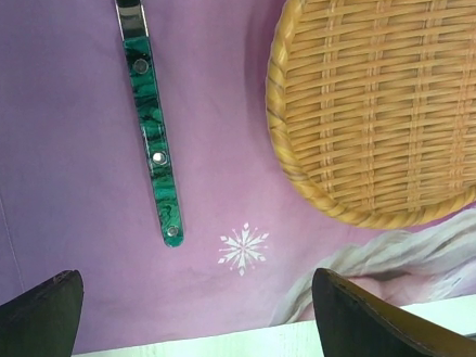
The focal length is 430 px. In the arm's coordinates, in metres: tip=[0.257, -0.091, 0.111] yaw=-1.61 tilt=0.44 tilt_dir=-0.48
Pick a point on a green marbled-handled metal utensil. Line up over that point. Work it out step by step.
Green marbled-handled metal utensil: at (155, 129)
Where the gripper would land: (165, 186)
Gap right in the image ≈ -0.004 m
Gap up in the image ≈ 0.032 m
Image right, in the arm's axes = (cos(yaw), sin(yaw)) = (cos(-1.61), sin(-1.61)) = (-0.039, -0.999)
Image up, in the arm's axes = (-sin(yaw), cos(yaw)) = (0.999, -0.039)
Move = gap right * image right + gap up * image up = -0.004 * (-0.039, -0.999) + 0.032 * (0.999, -0.039) = (0.032, 0.003) m
Goal = tip + move = (0.257, -0.091) + (0.032, 0.003) = (0.289, -0.088) m
Distance to move = sqrt(0.032^2 + 0.003^2) = 0.032 m
Lined up to begin with (within 0.02 m)? 0.032 >= 0.02, so no
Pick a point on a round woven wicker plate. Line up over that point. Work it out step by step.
Round woven wicker plate: at (400, 75)
Where the gripper would land: (165, 186)
Gap right in the image ≈ 0.126 m
Gap up in the image ≈ 0.053 m
Image right, in the arm's axes = (cos(yaw), sin(yaw)) = (cos(-1.61), sin(-1.61)) = (-0.039, -0.999)
Image up, in the arm's axes = (-sin(yaw), cos(yaw)) = (0.999, -0.039)
Move = gap right * image right + gap up * image up = 0.126 * (-0.039, -0.999) + 0.053 * (0.999, -0.039) = (0.048, -0.128) m
Goal = tip + move = (0.257, -0.091) + (0.048, -0.128) = (0.305, -0.219) m
Distance to move = sqrt(0.048^2 + (-0.128)^2) = 0.137 m
Lined up to begin with (within 0.02 m)? 0.137 >= 0.02, so no
